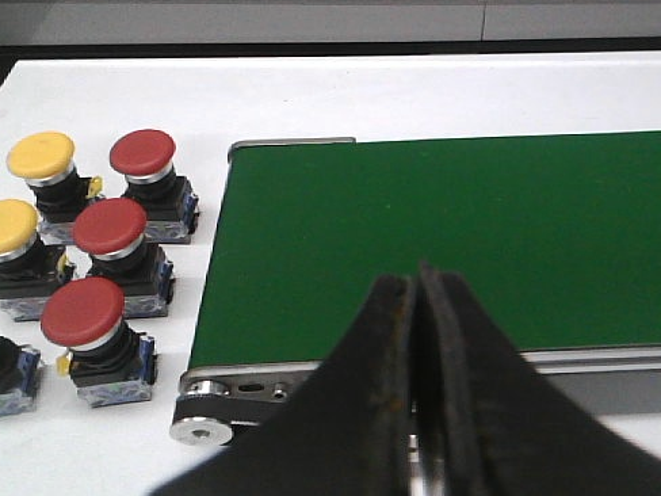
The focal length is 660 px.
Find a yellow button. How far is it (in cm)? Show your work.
Pixel: (39, 155)
Edge pixels: (8, 155), (72, 155)
Span in the image = 72 − 8 = 64 px
True span ≈ 3.7 cm
Depth = focal length × true span / span in the image = 660 × 3.7 / 64 = 38.2 cm
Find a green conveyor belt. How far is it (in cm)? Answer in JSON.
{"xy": [642, 236], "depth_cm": 36.6}
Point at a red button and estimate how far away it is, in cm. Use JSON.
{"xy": [84, 309], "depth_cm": 32.7}
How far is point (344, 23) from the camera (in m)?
0.58
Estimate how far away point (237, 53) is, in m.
0.60
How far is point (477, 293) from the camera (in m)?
0.34
